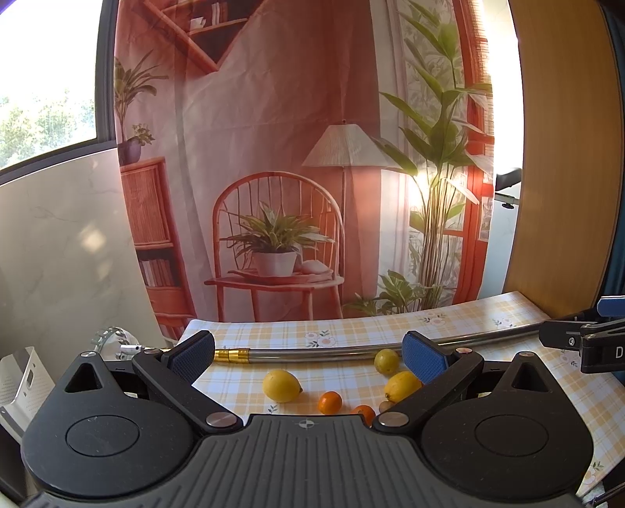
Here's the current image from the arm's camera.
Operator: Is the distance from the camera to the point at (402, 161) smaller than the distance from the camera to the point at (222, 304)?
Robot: yes
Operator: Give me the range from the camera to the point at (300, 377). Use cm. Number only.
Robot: 51.3
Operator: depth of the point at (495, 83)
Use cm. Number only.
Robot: 64.7
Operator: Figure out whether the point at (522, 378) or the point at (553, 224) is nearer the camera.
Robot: point at (522, 378)
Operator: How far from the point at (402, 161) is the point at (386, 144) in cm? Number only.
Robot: 7.0
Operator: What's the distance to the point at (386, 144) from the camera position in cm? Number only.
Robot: 76.5
